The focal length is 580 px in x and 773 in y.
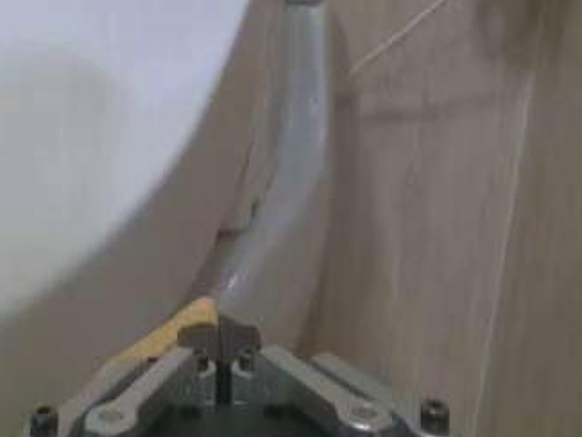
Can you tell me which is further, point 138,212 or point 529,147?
point 529,147

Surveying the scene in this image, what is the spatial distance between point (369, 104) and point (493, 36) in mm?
164

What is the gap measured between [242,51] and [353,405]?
0.302 m

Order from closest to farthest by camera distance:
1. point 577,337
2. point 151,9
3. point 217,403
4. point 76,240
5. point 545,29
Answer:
point 217,403, point 76,240, point 151,9, point 577,337, point 545,29

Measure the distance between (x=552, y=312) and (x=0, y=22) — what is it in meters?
0.581

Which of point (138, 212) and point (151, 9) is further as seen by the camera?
point (151, 9)

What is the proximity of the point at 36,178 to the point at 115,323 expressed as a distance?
2.81 inches

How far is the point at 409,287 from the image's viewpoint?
0.855 metres

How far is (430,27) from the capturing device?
2.571 feet

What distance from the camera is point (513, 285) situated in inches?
31.81

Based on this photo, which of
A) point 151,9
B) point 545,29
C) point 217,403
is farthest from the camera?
point 545,29

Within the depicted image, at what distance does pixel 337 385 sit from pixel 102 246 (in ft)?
0.487

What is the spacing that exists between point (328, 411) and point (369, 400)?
10 mm

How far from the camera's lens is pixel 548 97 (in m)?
0.718

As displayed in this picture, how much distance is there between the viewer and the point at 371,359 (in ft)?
2.873

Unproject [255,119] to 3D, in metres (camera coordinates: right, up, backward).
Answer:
(-0.031, 0.062, -0.476)

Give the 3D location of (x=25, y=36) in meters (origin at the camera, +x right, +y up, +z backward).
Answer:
(-0.183, 0.094, -0.372)

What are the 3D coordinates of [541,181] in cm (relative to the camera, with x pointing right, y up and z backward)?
(28.4, 3.4, -72.4)

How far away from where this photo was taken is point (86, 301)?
25.5 cm

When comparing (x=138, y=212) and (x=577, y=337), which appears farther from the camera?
(x=577, y=337)

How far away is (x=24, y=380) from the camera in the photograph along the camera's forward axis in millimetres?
234

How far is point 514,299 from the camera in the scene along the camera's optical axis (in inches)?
31.38

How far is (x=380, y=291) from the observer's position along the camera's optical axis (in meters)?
0.861
